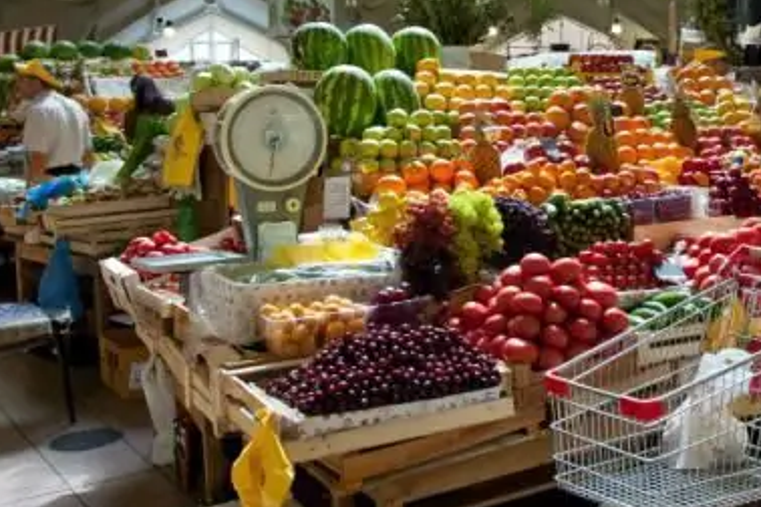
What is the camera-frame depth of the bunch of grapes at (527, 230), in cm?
399.4
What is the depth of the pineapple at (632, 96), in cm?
680.9
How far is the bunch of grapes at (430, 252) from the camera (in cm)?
352.0
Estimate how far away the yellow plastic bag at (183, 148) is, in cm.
498.0
